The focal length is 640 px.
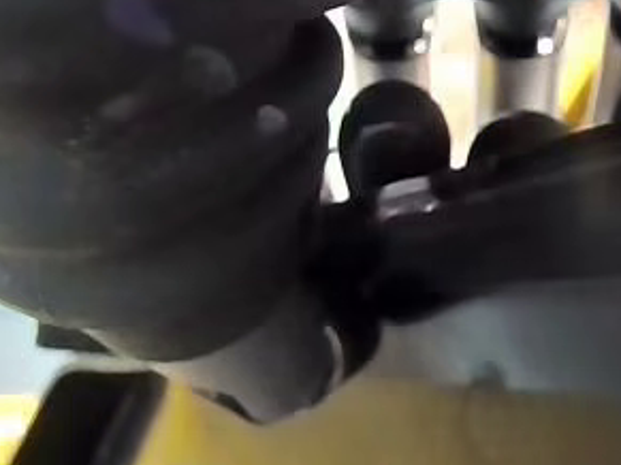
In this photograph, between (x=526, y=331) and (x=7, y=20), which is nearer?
(x=7, y=20)

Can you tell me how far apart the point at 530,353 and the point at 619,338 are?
13mm

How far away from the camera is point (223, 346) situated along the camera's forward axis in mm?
73

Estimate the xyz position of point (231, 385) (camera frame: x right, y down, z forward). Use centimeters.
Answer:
(-0.9, 1.8, 7.9)

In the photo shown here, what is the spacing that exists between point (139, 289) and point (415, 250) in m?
0.039

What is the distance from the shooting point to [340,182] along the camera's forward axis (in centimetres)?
11.5

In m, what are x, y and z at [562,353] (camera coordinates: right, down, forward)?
(0.033, 0.016, 0.081)

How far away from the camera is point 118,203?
57mm

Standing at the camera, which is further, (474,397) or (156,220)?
(474,397)

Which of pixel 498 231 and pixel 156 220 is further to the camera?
pixel 498 231

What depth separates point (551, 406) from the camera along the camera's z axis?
8.3 centimetres

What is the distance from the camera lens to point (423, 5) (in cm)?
10.2

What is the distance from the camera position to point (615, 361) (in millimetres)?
76

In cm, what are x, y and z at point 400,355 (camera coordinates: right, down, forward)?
(1.4, 2.0, 10.0)

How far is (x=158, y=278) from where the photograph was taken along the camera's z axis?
0.064 m

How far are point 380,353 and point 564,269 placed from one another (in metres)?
0.035

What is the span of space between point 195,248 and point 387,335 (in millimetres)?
46

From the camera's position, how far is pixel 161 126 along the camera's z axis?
0.181 ft

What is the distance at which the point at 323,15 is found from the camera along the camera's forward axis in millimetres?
65

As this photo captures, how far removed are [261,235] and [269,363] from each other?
1.9 centimetres
